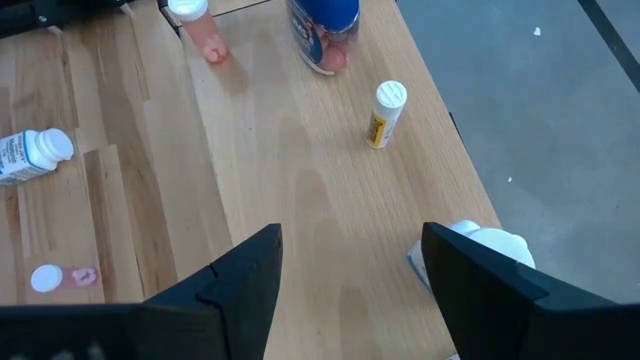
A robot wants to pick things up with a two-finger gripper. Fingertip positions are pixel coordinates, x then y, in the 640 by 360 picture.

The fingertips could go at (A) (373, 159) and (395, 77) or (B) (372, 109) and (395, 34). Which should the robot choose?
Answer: A

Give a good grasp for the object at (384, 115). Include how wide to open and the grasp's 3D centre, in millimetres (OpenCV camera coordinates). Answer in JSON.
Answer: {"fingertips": [[355, 108], [413, 125]], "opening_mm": 41, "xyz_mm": [39, -42, 218]}

